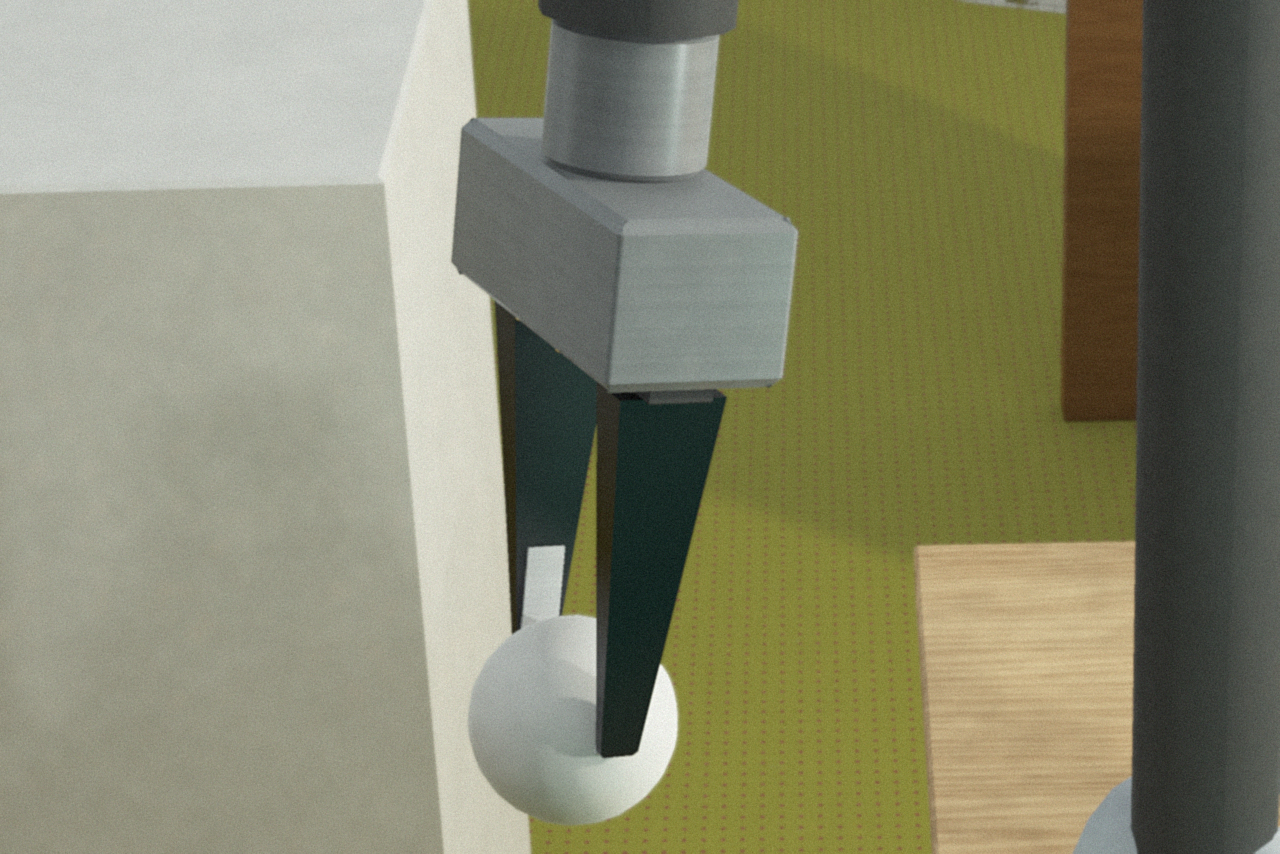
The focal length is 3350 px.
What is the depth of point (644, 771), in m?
1.048
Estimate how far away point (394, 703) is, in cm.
217.6
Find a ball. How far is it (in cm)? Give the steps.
Pixel: (557, 727)
Edges: (485, 663), (654, 783)
Size in pixels = sqrt((654 - 485)^2 + (783 - 663)^2) = 207 px
Physical size ≈ 6.5 cm
Distance = focal length * physical size / size in pixels = 3350 * 6.5 / 207 = 105.2 cm
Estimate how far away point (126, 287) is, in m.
2.042
